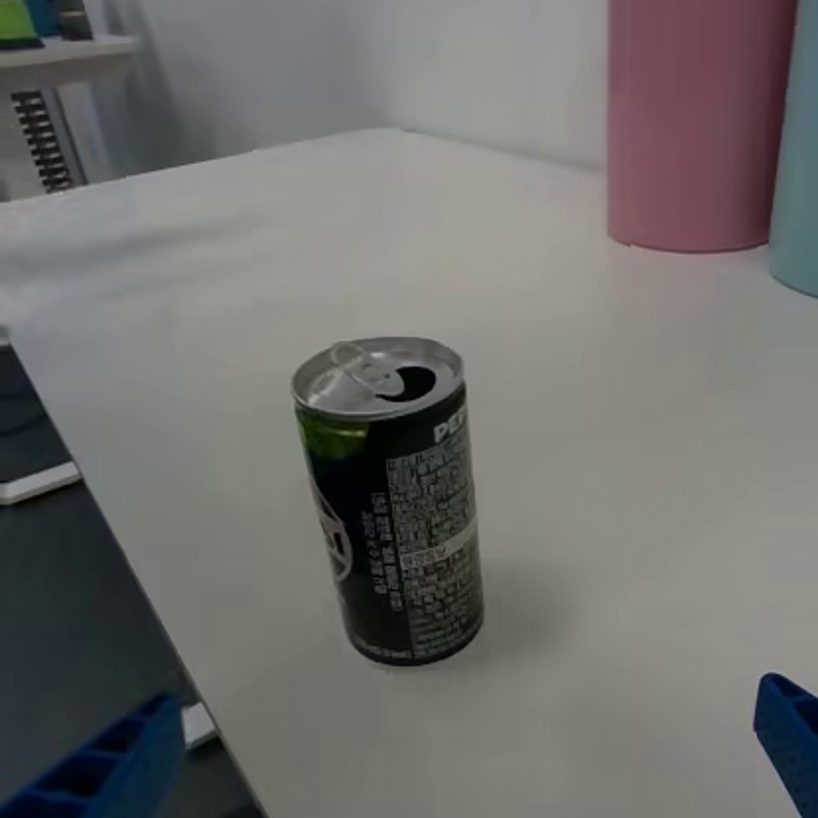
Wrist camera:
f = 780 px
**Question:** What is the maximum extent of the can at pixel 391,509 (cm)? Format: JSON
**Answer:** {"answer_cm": 11.2}

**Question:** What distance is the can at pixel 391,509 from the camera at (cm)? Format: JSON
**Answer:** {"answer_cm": 23.1}

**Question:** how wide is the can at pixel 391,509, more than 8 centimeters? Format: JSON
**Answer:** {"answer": false}

